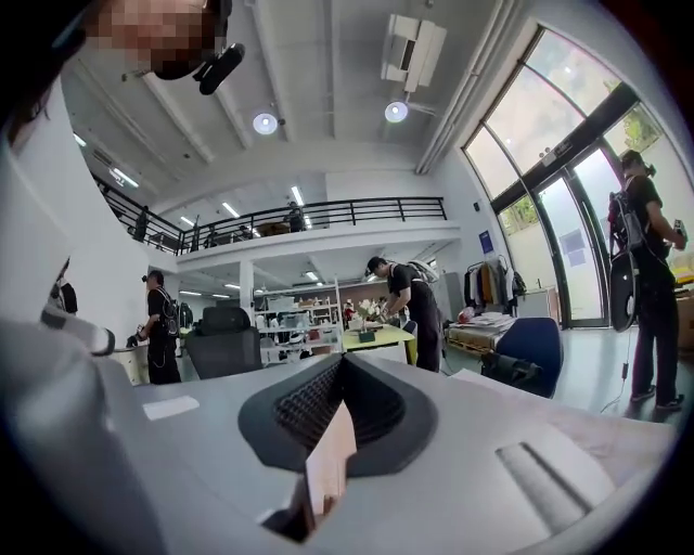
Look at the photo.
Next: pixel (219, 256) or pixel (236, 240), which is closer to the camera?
pixel (219, 256)
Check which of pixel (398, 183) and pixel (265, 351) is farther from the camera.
pixel (398, 183)
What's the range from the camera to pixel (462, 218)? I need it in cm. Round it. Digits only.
350
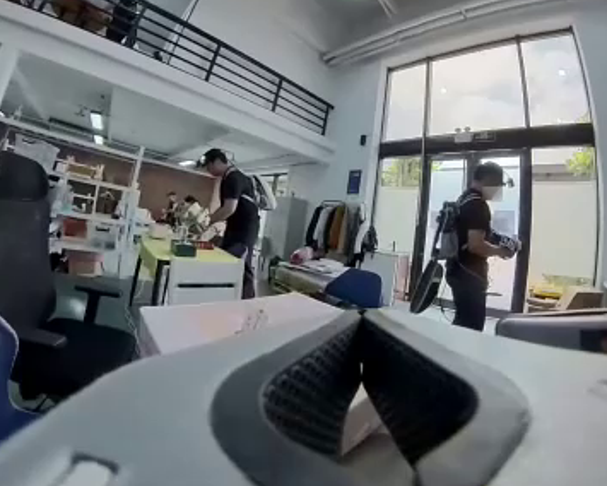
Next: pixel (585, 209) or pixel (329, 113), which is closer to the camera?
pixel (585, 209)
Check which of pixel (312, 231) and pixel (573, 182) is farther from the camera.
pixel (312, 231)
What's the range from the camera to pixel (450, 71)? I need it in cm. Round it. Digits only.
336
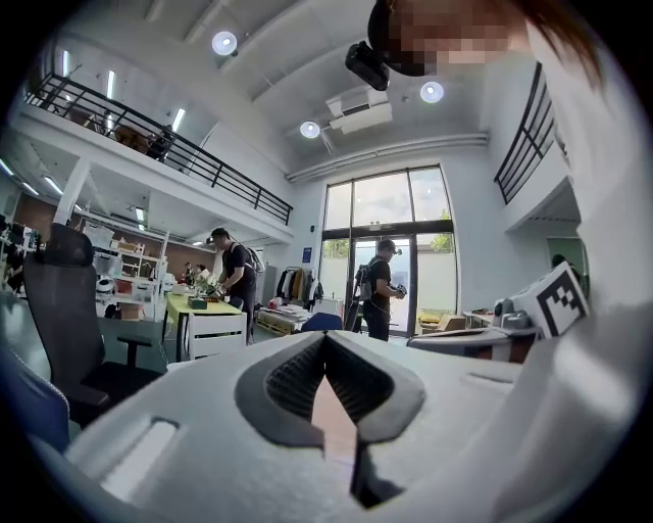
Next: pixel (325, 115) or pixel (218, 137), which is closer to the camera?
pixel (218, 137)
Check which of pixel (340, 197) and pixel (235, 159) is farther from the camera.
pixel (340, 197)
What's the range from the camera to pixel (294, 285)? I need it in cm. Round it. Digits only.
392
